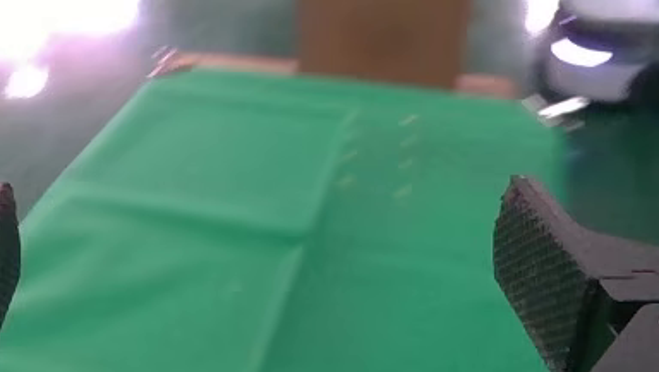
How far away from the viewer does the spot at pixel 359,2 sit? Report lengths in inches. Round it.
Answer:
66
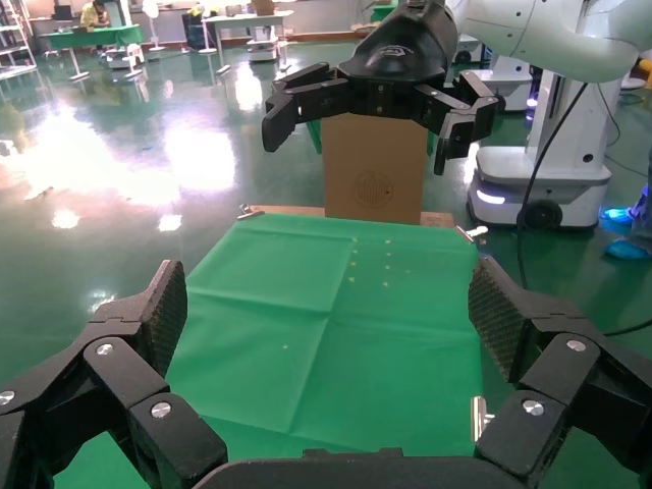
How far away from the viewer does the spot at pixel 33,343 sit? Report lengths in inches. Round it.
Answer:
69
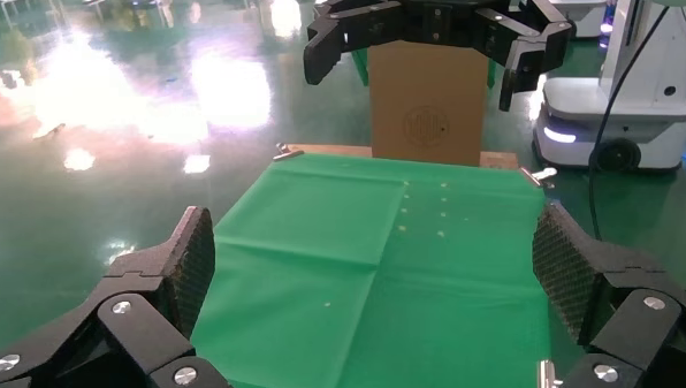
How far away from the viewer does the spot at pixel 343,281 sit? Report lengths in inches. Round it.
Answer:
31
